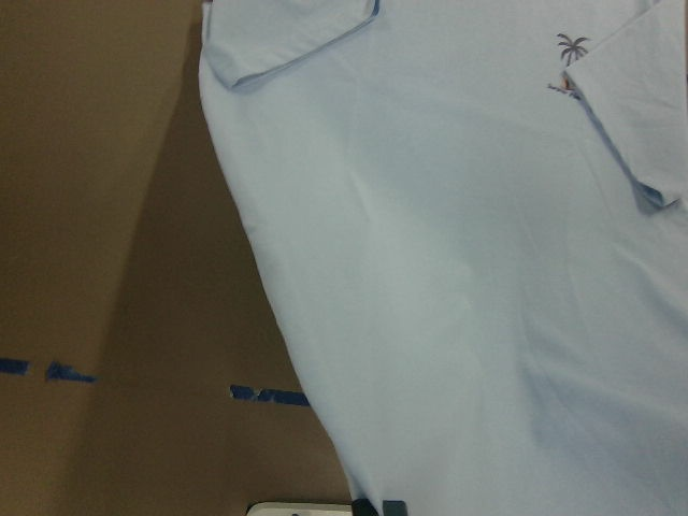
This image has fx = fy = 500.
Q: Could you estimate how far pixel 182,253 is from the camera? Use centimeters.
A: Pixel 182,253 sits about 38.8cm away.
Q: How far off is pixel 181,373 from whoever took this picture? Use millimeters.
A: Somewhere near 379mm.
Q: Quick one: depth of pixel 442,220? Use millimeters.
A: That's 451mm.
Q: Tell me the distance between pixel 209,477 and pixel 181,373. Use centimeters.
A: Around 8.1cm.
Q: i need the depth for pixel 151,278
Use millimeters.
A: Looks like 380mm.
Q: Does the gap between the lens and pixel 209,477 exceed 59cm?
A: No.
